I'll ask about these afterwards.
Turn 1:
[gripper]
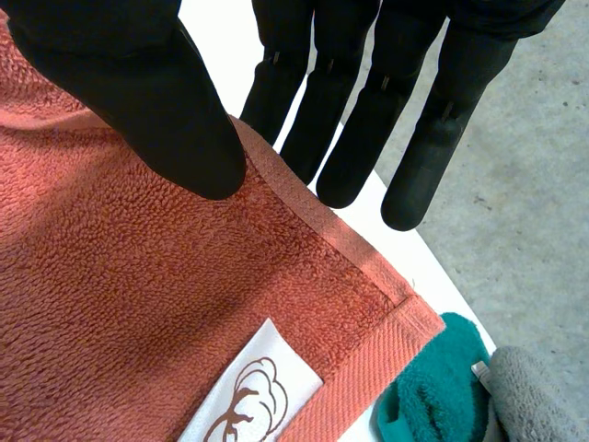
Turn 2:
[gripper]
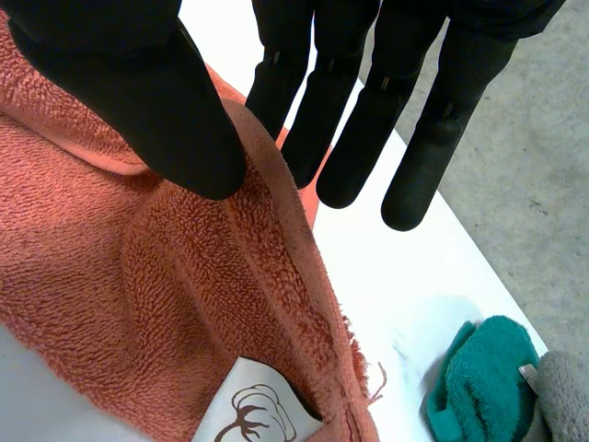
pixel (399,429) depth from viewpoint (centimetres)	24.4
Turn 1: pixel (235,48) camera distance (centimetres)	45.4
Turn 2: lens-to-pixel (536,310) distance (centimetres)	57.4
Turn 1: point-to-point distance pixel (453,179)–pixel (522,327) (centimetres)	25.4
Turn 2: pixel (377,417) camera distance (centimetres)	23.7
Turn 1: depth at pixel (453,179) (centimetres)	56.0
